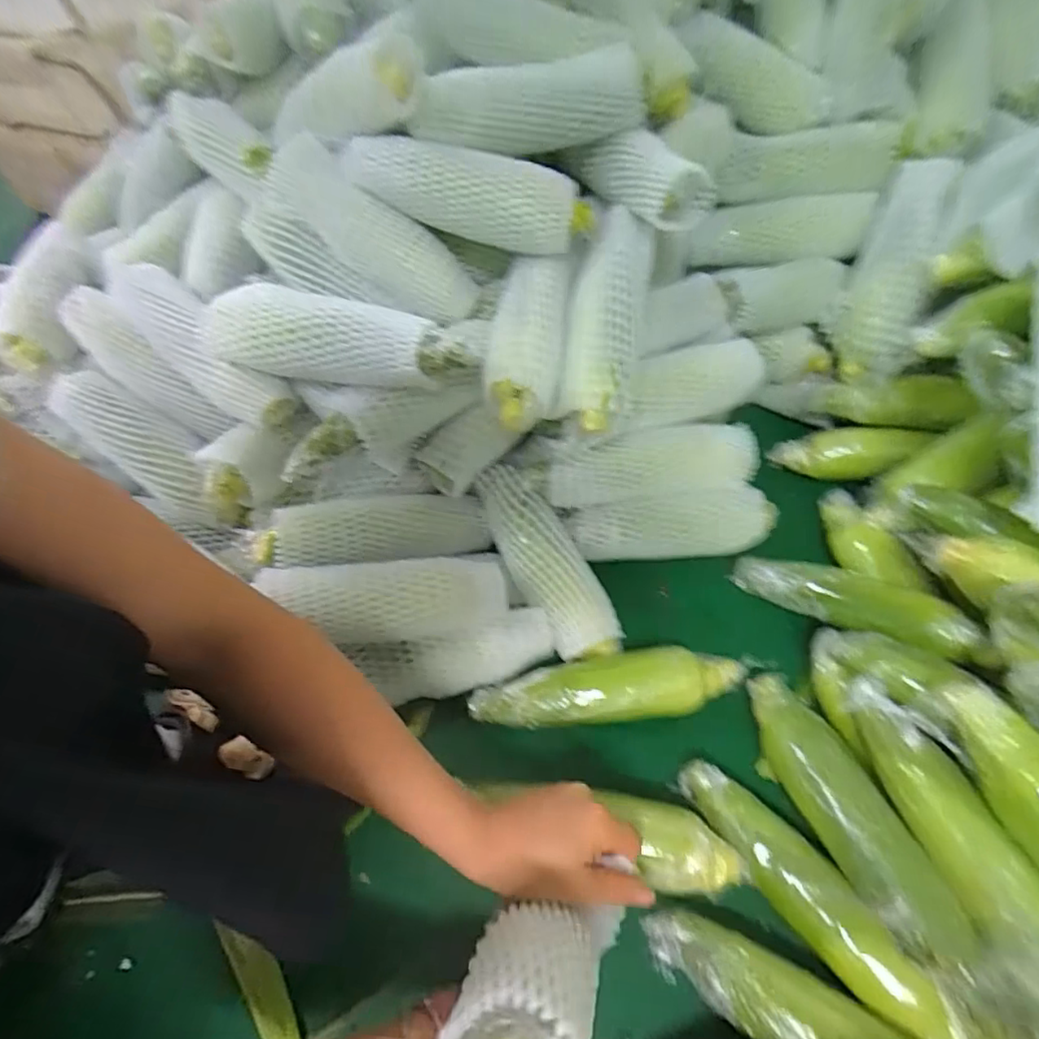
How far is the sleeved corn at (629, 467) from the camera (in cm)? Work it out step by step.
Endpoints: (534, 480), (757, 445)
Real span ≈ 22.6 cm
Apparent span = sqrt((757 - 534)^2 + (480 - 445)^2) = 226 px
Focal length ≈ 580 px
Depth = focal length * real span / apparent span = 580 * 22.6 / 226 = 58.0 cm
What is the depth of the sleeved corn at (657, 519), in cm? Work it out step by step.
Endpoints: (569, 534), (778, 513)
Real span ≈ 21.7 cm
Apparent span = sqrt((778 - 569)^2 + (534 - 513)^2) = 210 px
Depth = focal length * real span / apparent span = 580 * 21.7 / 210 = 59.9 cm
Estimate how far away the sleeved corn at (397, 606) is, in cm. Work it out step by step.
Endpoints: (256, 589), (503, 573)
Real span ≈ 21.5 cm
Apparent span = sqrt((503 - 256)^2 + (589 - 573)^2) = 248 px
Depth = focal length * real span / apparent span = 580 * 21.5 / 248 = 50.3 cm
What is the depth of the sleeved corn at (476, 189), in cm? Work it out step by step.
Endpoints: (339, 161), (578, 224)
Real span ≈ 22.5 cm
Apparent span = sqrt((578 - 339)^2 + (224 - 161)^2) = 247 px
Depth = focal length * real span / apparent span = 580 * 22.5 / 247 = 52.8 cm
